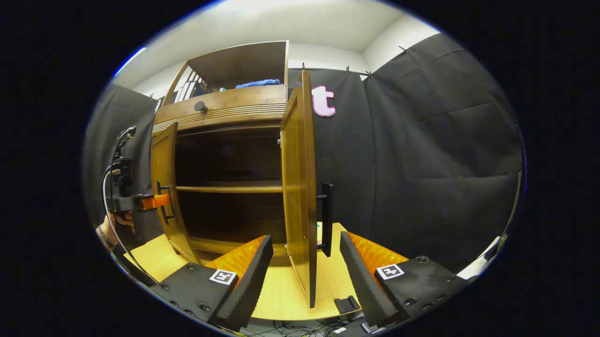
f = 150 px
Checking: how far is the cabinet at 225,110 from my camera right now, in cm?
40.6 cm from the camera.
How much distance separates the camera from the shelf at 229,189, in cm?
Estimated at 42.5 cm.
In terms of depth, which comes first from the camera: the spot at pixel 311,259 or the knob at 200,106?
I'd say the spot at pixel 311,259.
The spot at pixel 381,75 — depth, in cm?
83.8 cm or so.
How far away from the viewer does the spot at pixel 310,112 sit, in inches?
Around 6.3 in.
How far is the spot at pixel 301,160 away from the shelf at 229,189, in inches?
Best guess: 13.3 in.
